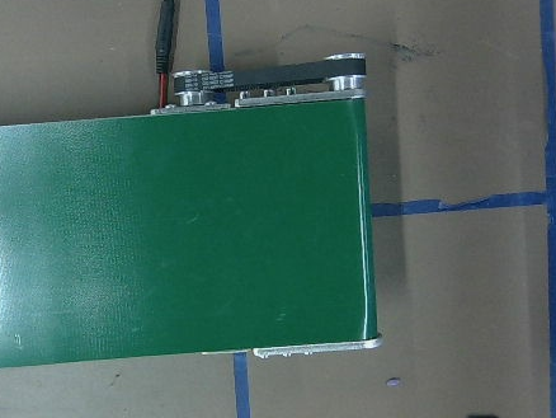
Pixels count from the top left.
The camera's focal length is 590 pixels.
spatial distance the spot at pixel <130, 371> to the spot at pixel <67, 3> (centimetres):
27.2
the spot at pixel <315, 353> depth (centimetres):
44.3
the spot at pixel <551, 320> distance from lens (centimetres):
45.2
